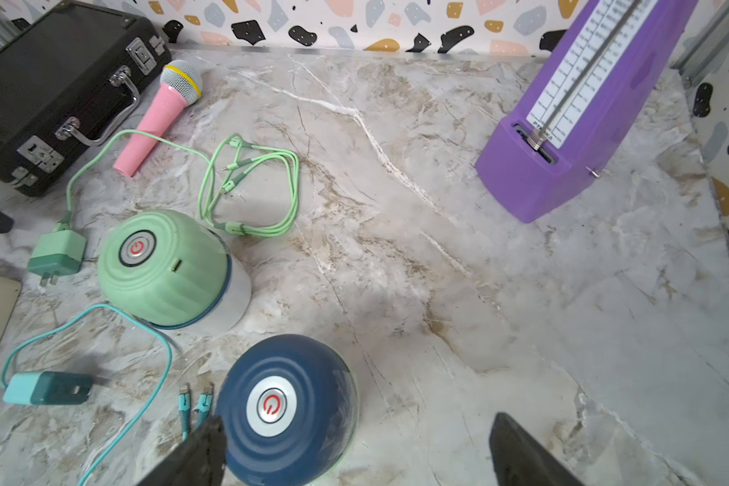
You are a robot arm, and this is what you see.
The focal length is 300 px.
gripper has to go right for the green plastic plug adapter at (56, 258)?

no

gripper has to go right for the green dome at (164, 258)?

no

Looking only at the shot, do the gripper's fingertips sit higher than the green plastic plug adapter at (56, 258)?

No.

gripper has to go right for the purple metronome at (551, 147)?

yes

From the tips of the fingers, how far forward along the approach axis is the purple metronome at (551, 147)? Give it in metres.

About 0.221 m.

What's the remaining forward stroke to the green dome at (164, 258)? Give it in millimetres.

129 mm ahead.

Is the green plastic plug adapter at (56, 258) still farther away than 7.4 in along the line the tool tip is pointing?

yes

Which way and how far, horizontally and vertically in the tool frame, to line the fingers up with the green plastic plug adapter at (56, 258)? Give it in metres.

Move the gripper 0.348 m to the left and 0.059 m down.

